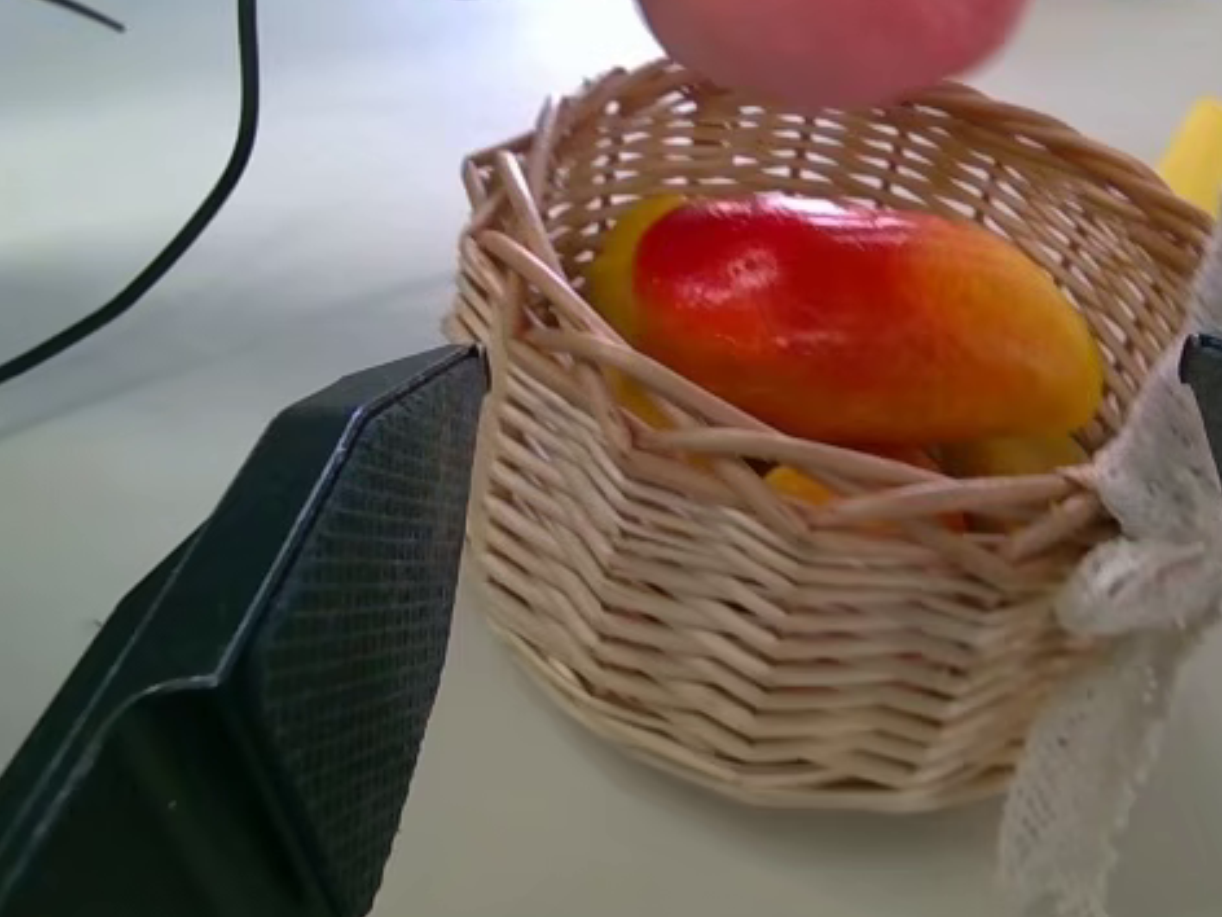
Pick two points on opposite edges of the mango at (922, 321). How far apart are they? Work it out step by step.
Actual size ≈ 12.2 cm
Edge pixels: (635, 321), (1083, 321)
Size in pixels = 1083 - 635 = 448 px
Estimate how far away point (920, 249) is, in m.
0.263
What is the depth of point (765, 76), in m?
0.227
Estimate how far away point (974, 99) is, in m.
0.328
